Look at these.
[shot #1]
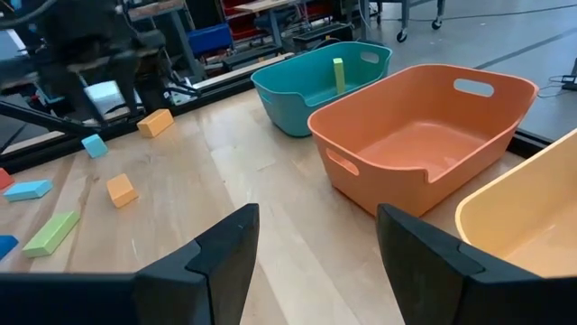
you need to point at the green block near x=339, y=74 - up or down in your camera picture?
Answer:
up
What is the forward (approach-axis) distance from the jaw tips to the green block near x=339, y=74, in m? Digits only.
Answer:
0.426
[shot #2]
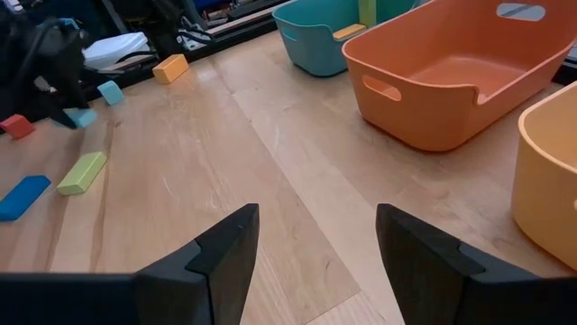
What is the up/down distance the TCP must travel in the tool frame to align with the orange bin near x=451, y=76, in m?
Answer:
up 0.032
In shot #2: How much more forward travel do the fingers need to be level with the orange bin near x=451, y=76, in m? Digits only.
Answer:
0.275
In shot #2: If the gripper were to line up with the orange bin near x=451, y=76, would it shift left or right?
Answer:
right
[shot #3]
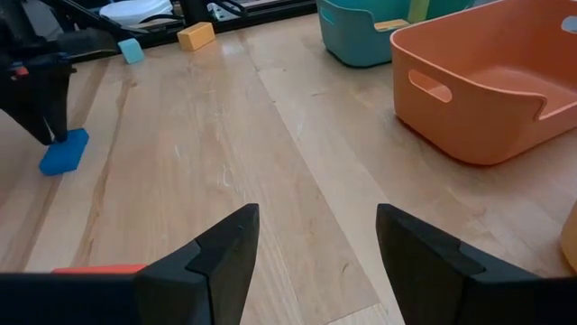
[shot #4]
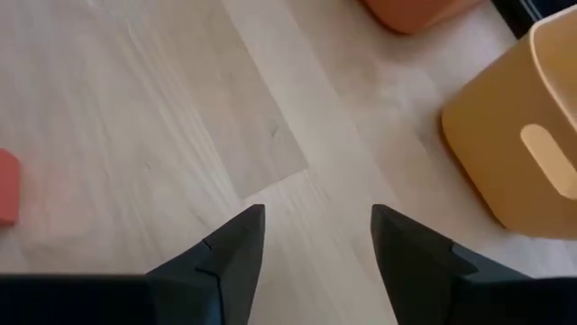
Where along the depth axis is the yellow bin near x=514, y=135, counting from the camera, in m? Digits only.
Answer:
0.174
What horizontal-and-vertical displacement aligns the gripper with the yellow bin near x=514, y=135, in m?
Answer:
right 0.124 and up 0.011
